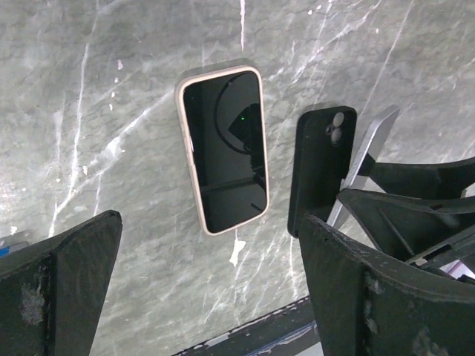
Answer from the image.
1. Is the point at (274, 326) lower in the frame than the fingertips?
Yes.
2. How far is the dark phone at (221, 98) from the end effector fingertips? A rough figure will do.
About 6 inches.
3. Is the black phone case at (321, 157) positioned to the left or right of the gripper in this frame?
Right.
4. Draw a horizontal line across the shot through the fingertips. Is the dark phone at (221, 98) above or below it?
The dark phone at (221, 98) appears above the fingertips in the shot.
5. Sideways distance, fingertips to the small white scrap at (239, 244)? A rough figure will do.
Right: 1 inch.
